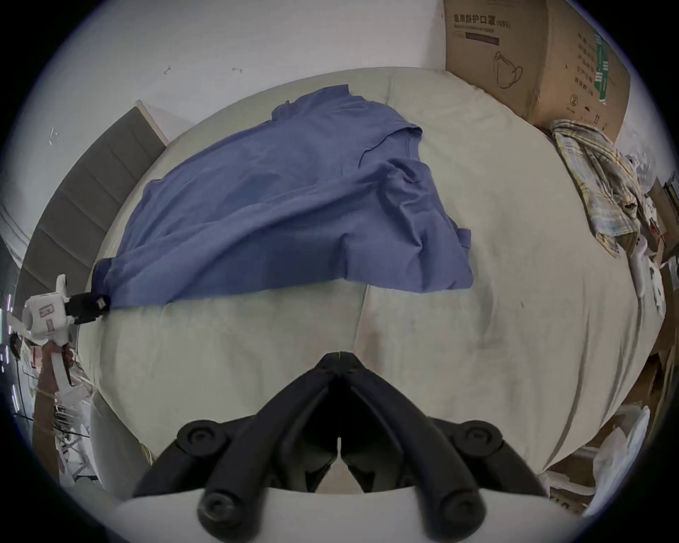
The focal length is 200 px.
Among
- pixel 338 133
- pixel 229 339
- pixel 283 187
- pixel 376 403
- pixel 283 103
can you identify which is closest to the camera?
pixel 376 403

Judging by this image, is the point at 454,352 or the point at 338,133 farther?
the point at 338,133

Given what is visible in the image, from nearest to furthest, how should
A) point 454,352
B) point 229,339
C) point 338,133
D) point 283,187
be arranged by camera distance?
point 454,352, point 229,339, point 283,187, point 338,133

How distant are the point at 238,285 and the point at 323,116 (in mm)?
341

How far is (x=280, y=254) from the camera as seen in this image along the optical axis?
17.0 centimetres

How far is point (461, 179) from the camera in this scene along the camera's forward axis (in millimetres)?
183

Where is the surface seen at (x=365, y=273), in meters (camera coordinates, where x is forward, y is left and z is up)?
(0.150, -0.020, -0.001)

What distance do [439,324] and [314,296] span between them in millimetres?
95

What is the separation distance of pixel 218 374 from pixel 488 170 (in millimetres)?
363

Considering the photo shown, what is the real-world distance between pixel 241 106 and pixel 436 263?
859 mm

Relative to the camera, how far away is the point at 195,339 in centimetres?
15.4

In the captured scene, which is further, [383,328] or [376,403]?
[383,328]

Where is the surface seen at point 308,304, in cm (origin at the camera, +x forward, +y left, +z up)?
(15.1, 2.4, -2.5)

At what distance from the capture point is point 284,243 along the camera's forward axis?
173mm

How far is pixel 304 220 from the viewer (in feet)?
0.599

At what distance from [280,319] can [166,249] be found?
229mm

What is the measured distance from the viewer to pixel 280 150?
0.266 metres

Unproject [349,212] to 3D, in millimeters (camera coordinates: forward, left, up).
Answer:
(180, -9, 55)

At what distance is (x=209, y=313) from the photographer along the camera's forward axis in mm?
164

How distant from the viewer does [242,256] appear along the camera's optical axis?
0.176 metres

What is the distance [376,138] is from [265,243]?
0.685ft

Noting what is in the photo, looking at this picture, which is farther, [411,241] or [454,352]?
[411,241]

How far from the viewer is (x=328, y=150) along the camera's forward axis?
0.240 metres
